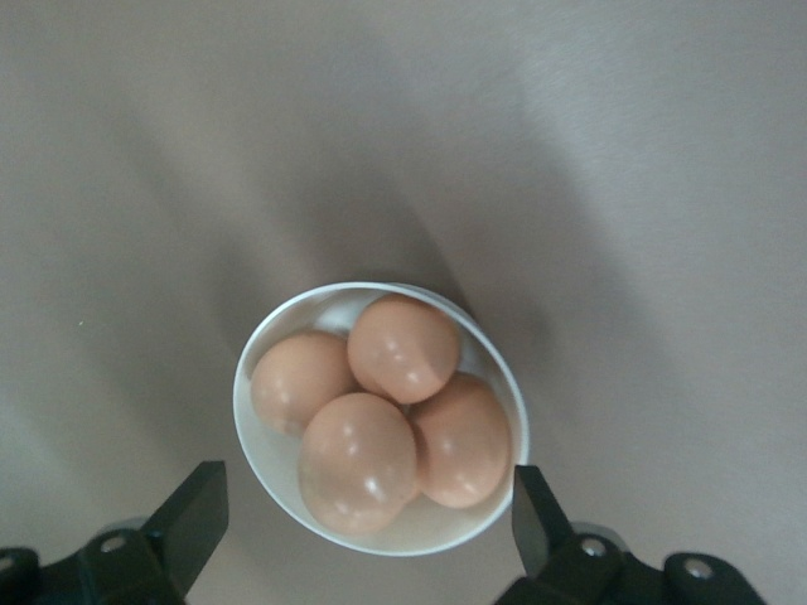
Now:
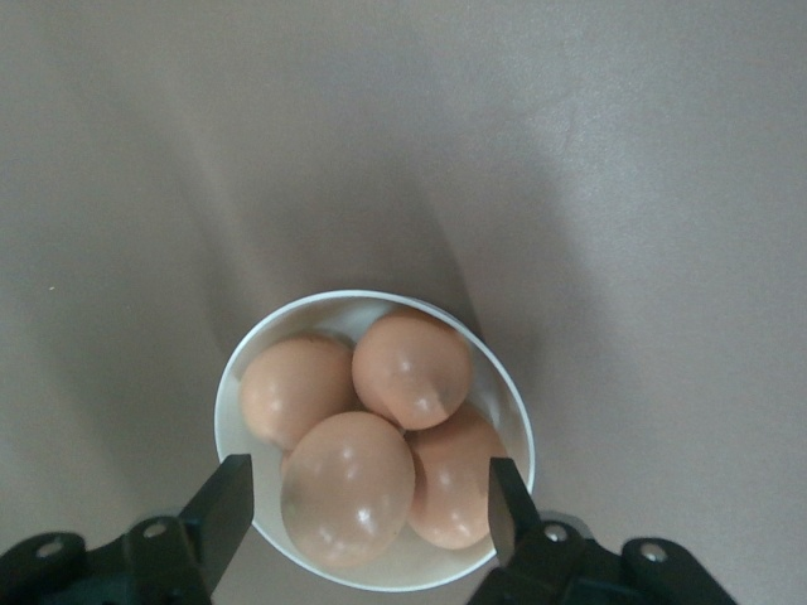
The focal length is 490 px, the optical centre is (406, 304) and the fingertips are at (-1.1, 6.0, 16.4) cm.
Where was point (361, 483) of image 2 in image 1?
[364, 457]
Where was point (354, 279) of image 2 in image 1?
[345, 273]
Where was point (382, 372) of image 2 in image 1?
[373, 354]
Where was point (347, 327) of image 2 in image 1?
[340, 317]
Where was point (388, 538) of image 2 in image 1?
[398, 503]
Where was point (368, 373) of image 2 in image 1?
[361, 357]
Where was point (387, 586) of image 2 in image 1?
[408, 550]
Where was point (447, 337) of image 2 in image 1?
[430, 315]
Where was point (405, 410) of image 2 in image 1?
[397, 386]
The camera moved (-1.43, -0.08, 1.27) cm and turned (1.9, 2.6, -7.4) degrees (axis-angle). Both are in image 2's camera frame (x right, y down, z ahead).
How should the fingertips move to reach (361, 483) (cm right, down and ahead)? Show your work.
In image 1: (364, 457)
Lens distortion: small
Without the rotation = (364, 457) rotated by (-1.9, -2.6, 7.4) degrees = (320, 468)
Disparity in x = 320 - 361 = -41 px
Pixels from centre = 320 - 406 = -86 px
Depth = (focal length * move right - pixels from centre * move ahead) / disparity = (490 * (-1.43) - (-86) * 1.27) / (-41) = (-700.7 - (-109.22)) / (-41) = -591.48 / (-41) = 14.4 cm
Right of the camera = (x - centre x) * depth / focal length = (361 - 406) * 14.4 / 490 = -1.3 cm
Down from the camera = (y - centre y) * depth / focal length = (483 - 304) * 14.4 / 490 = 5.3 cm
Offset = (right, down, depth) - fingertips = (-1.3, 5.3, 14.4) - (-1.1, 6.0, 16.4) = (-0.2, -0.7, -2.0) cm
Is that point where the fingertips would close? yes
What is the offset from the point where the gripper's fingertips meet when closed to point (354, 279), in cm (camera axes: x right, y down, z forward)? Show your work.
In image 1: (345, 273)
Lens distortion: small
Without the rotation = (345, 273) rotated by (-1.9, -2.6, 7.4) degrees = (326, 280)
Disparity in x = 326 - 354 = -28 px
Pixels from centre = 326 - 406 = -80 px
Depth = (focal length * move right - pixels from centre * move ahead) / disparity = (490 * (-1.43) - (-80) * 1.27) / (-28) = (-700.7 - (-101.6)) / (-28) = -599.1 / (-28) = 21.4 cm
Right of the camera = (x - centre x) * depth / focal length = (354 - 406) * 21.4 / 490 = -2.3 cm
Down from the camera = (y - centre y) * depth / focal length = (279 - 304) * 21.4 / 490 = -1.1 cm
Offset = (right, down, depth) - fingertips = (-2.3, -1.1, 21.4) - (-1.1, 6.0, 16.4) = (-1.2, -7.1, 5.0) cm
Is that point where the fingertips would close? no
